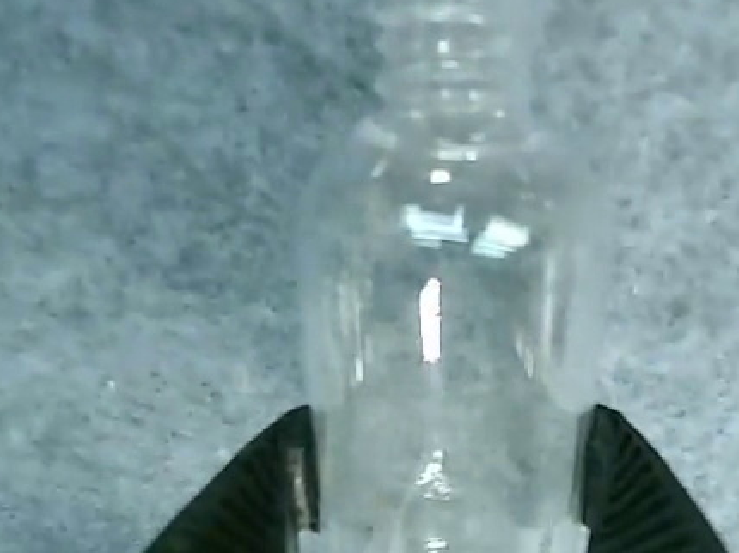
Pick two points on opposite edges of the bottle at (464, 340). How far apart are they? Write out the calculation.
Real size ≈ 4.8 cm
Edge pixels: (305, 340), (597, 340)
Apparent size = 597 - 305 = 292 px
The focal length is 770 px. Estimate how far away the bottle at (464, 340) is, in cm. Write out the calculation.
Distance = focal length · real size / apparent size = 770 · 4.8 / 292 = 12.7 cm
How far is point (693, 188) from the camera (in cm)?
11.7
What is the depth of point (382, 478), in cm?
13.2
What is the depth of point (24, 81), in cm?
11.8
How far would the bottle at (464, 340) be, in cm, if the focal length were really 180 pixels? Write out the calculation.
Distance = focal length · real size / apparent size = 180 · 4.8 / 292 = 3.0 cm
